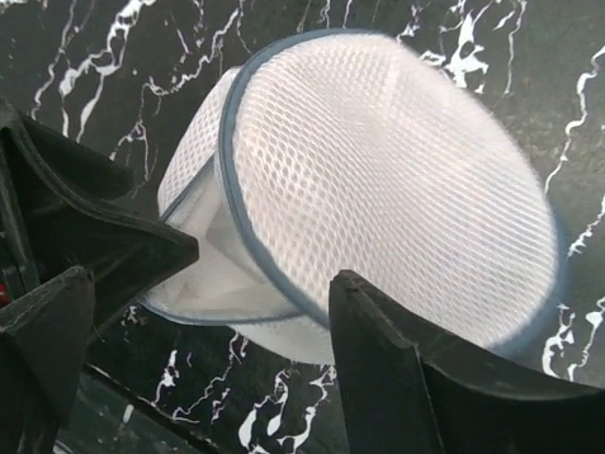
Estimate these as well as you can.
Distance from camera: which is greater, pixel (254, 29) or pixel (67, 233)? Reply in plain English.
Pixel (254, 29) is the farther one.
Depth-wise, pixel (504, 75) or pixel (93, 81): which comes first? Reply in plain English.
Pixel (504, 75) is the nearer one.
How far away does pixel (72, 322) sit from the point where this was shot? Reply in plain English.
The camera is 125 mm from pixel (72, 322).
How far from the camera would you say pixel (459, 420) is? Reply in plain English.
The camera is 69 mm from pixel (459, 420).
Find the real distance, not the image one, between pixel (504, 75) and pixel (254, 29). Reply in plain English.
Approximately 147 mm.
